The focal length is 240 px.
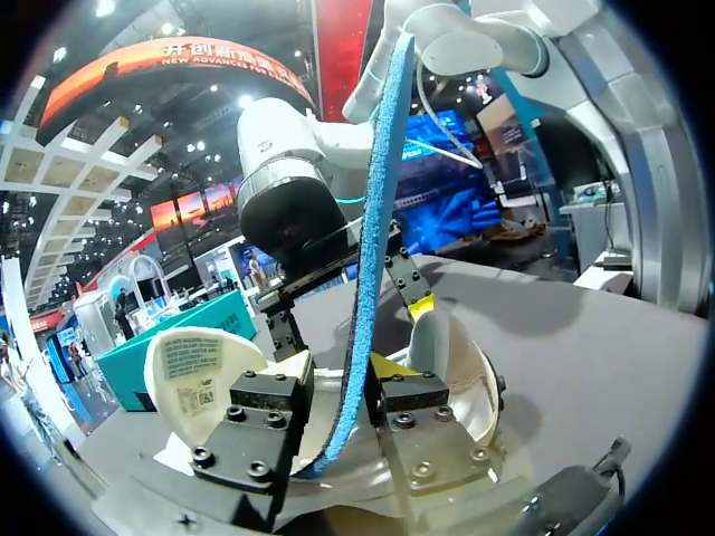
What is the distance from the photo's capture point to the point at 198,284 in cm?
514.2

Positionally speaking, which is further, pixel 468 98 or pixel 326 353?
pixel 468 98

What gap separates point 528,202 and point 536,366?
421.3 centimetres

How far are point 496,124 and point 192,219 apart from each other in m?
7.362

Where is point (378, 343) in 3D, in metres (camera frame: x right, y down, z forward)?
(0.047, 0.120, 0.352)

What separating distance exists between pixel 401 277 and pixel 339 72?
5.537m

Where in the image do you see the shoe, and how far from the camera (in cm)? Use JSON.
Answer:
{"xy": [464, 369], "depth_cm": 10.6}

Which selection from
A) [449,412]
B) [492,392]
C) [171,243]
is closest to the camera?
[449,412]

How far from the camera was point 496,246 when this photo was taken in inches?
118.42

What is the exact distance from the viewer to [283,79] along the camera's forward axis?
141.41 inches

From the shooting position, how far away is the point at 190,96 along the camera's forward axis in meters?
3.018

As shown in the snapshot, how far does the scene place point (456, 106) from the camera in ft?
13.361

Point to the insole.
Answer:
(373, 201)

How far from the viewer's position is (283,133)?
22.6cm

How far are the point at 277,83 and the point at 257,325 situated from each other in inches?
196.12

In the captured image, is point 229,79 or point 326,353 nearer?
point 326,353

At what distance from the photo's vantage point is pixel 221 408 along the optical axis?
111mm

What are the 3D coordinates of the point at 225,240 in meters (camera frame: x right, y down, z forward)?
(-3.197, -0.658, 5.589)

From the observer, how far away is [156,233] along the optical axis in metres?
4.828
